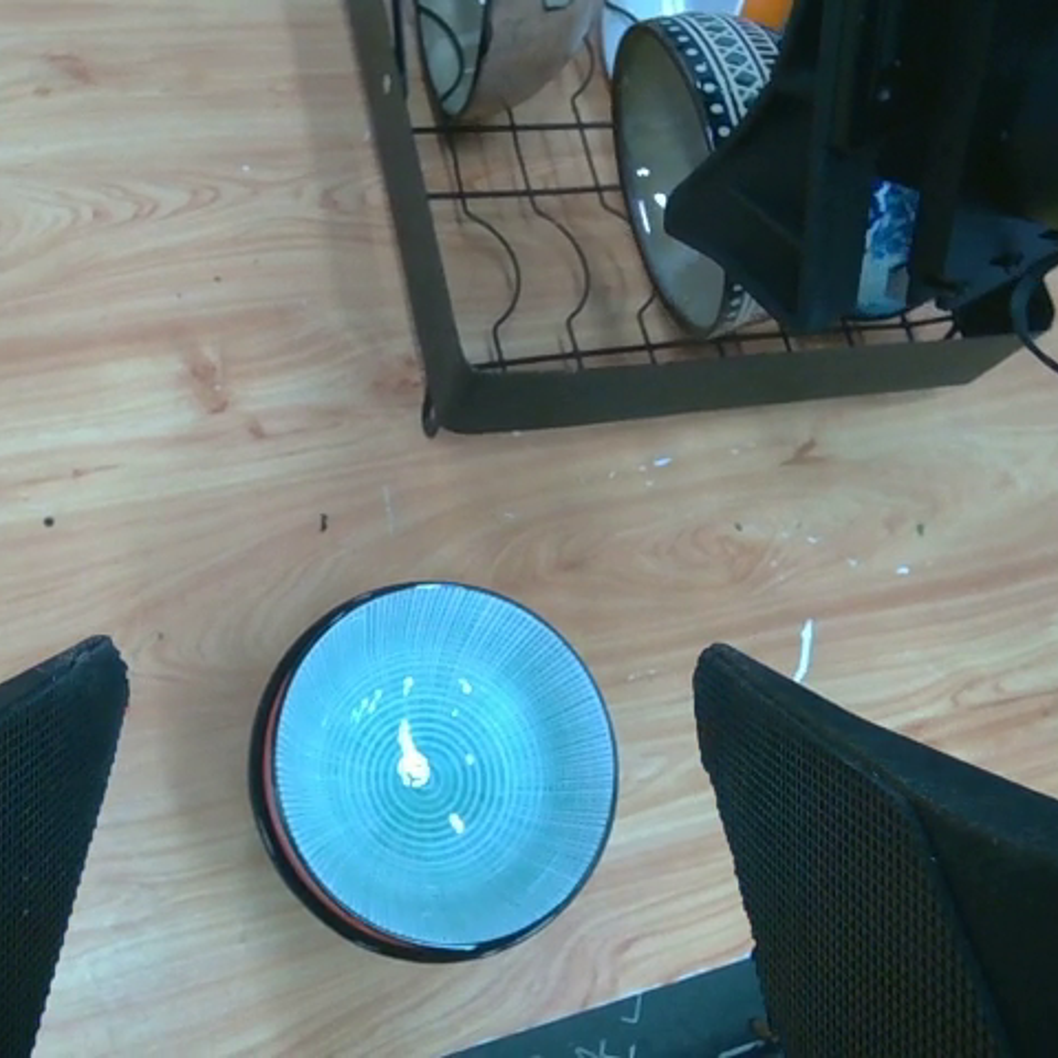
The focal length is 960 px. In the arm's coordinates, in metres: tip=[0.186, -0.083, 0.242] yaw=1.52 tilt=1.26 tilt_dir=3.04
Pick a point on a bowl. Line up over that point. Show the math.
Bowl: at (430, 732)
Going straight down, the gripper lands at: (326, 786)
Gap right in the image: about 0.036 m
Gap up in the image: about 0.022 m
Image right, in the arm's axes = (cos(yaw), sin(yaw)) = (cos(1.52), sin(1.52)) = (0.051, 0.999)
Image up, in the arm's axes = (-sin(yaw), cos(yaw)) = (-0.999, 0.051)
Move = gap right * image right + gap up * image up = 0.036 * (0.051, 0.999) + 0.022 * (-0.999, 0.051) = (-0.020, 0.037) m
Goal = tip + move = (0.186, -0.083) + (-0.020, 0.037) = (0.166, -0.046) m
Distance to move = sqrt((-0.020)^2 + 0.037^2) = 0.042 m
Lined up to begin with (within 0.02 m)? 0.042 >= 0.02, so no
